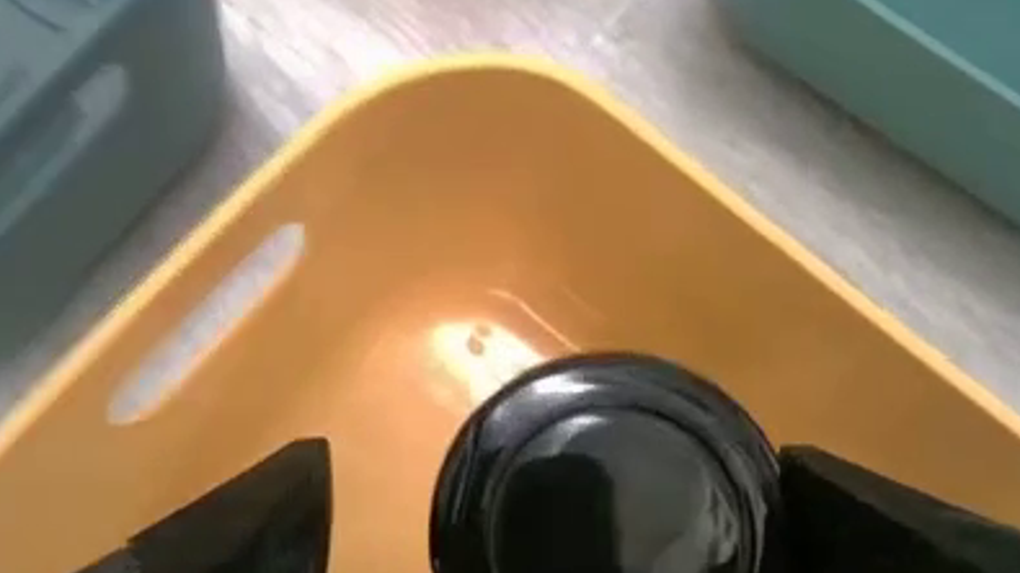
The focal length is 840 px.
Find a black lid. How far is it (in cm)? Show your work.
Position in the image: (605, 517)
Opposite edges: (432, 562), (781, 524)
Span in the image = sqrt((781 - 432)**2 + (562 - 524)**2) = 351 px
Real span ~ 4.2 cm
Distance = focal length * real span / span in the image = 840 * 4.2 / 351 = 10.1 cm
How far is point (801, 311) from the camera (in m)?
0.145
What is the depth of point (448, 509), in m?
0.102
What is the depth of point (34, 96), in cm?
14.3
